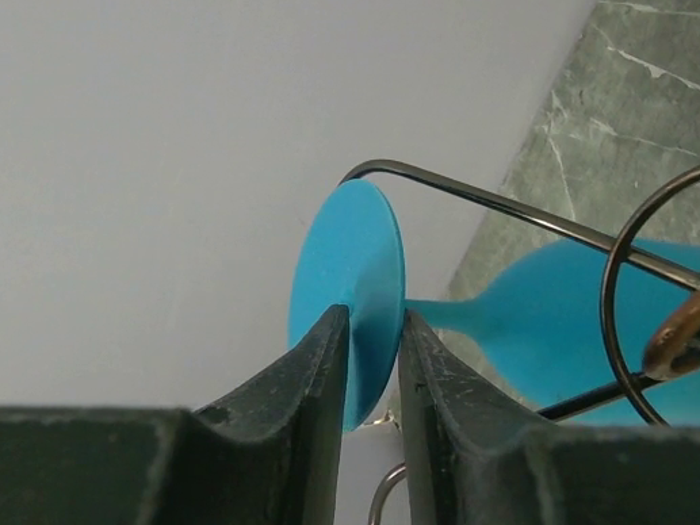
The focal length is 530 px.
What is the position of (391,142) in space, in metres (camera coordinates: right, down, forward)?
(0.038, -0.107, 0.468)

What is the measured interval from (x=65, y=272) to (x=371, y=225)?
34.8cm

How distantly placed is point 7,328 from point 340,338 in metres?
0.404

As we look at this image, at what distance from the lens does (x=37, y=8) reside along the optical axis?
0.310 metres

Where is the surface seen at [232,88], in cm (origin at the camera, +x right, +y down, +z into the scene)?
(-8.4, -12.5, 38.3)

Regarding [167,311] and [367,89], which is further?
[167,311]

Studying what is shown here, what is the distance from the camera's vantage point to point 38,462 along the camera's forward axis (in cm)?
3.4

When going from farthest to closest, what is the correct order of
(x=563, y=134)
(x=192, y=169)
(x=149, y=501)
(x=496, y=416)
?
(x=563, y=134) > (x=192, y=169) > (x=496, y=416) > (x=149, y=501)

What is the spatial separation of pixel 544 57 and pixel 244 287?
1.153 ft

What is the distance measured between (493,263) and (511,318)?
1.331 feet

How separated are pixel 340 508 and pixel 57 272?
0.405 m

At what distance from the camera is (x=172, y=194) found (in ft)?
1.355

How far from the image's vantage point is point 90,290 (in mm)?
433

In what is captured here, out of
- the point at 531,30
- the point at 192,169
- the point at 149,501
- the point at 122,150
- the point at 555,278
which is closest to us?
the point at 149,501

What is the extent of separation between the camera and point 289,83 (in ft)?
1.302

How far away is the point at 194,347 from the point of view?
51.6cm

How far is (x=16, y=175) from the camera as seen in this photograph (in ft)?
1.183

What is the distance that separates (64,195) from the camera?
0.380m

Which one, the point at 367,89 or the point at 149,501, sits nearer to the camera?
the point at 149,501

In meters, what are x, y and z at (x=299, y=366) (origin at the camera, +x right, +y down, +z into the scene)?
(-0.009, 0.019, 0.099)

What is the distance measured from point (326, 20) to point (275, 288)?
248 mm

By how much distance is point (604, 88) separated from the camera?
45.0 cm

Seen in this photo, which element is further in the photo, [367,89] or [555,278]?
[367,89]
